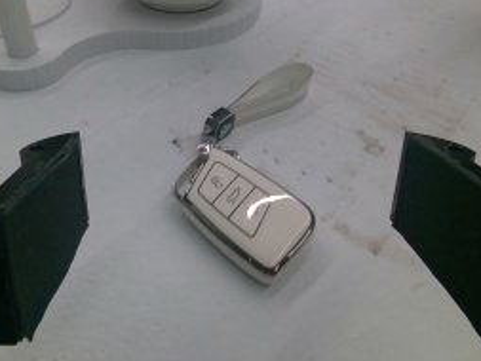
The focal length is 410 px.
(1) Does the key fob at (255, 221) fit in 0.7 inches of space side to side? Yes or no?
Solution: No.
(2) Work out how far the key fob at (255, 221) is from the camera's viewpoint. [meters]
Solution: It's about 0.18 meters away.
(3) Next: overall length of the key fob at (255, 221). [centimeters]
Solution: I'd guess 6 centimeters.
